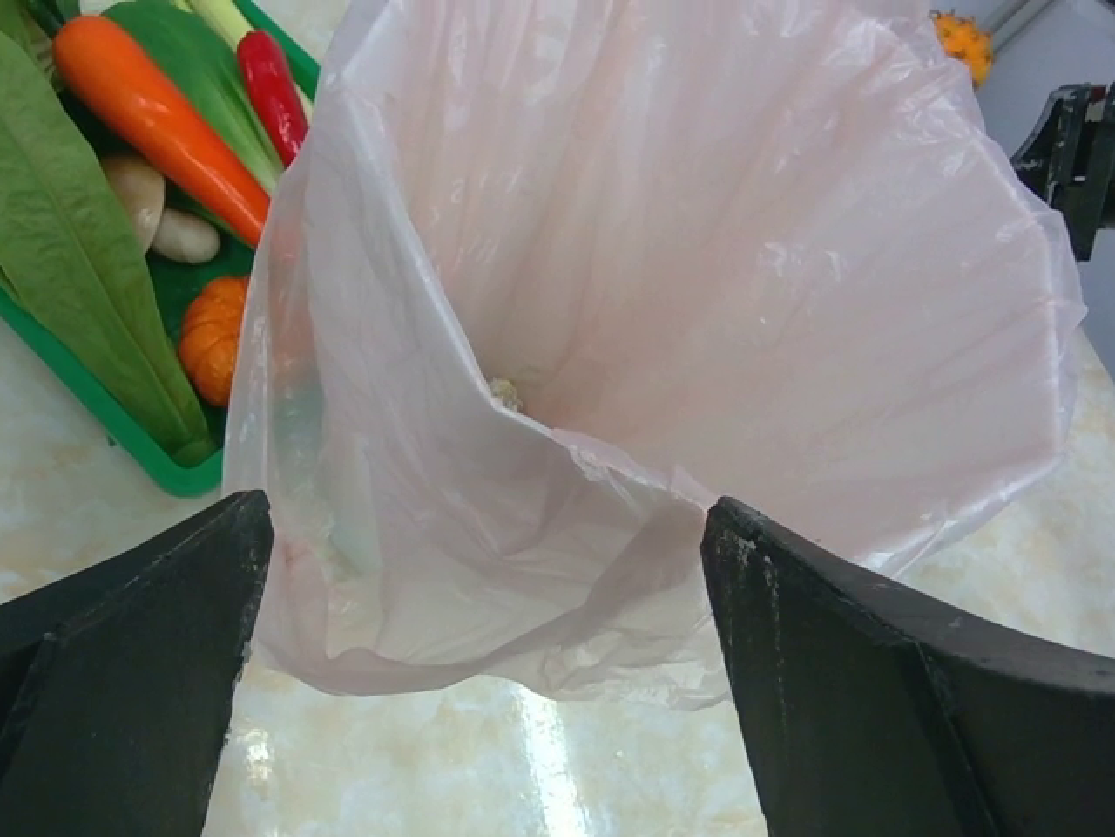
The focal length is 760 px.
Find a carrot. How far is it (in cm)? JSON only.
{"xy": [110, 70], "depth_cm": 38.0}
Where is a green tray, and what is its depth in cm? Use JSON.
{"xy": [202, 480], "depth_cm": 35.4}
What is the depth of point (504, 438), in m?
0.157
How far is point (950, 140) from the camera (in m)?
0.250
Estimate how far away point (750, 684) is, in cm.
12.1
